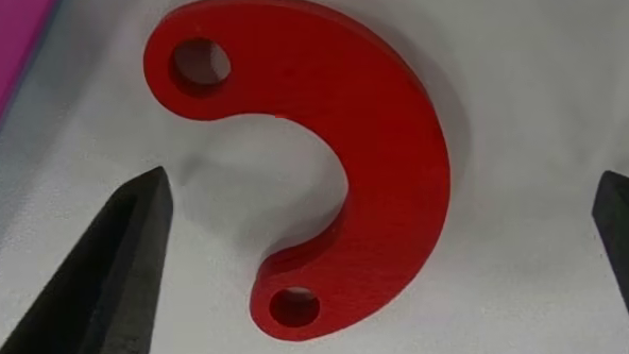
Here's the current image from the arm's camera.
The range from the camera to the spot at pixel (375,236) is 12.8 centimetres.
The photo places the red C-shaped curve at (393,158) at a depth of 12.0 centimetres.
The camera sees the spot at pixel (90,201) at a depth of 13.2 centimetres.
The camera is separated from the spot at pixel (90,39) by 11.8 centimetres.
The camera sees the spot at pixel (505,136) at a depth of 12.7 centimetres.
